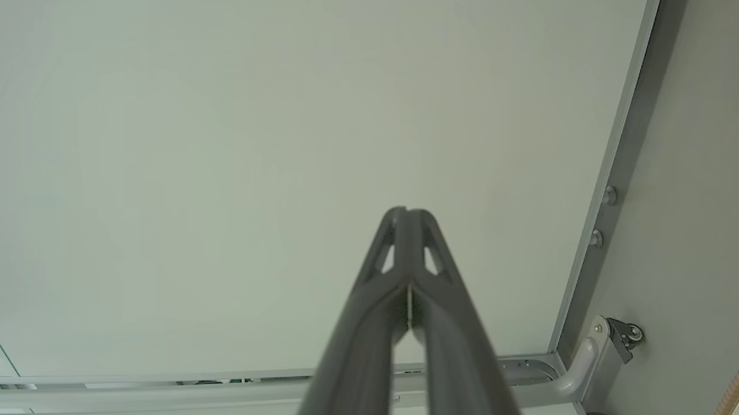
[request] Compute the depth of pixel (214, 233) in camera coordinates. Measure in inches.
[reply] Approximately 29.1 inches.
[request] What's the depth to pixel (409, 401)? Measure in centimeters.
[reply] Its depth is about 81.1 centimeters.
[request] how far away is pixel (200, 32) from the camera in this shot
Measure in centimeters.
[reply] It's 57.2 centimeters away.
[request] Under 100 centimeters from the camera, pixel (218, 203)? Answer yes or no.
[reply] Yes.
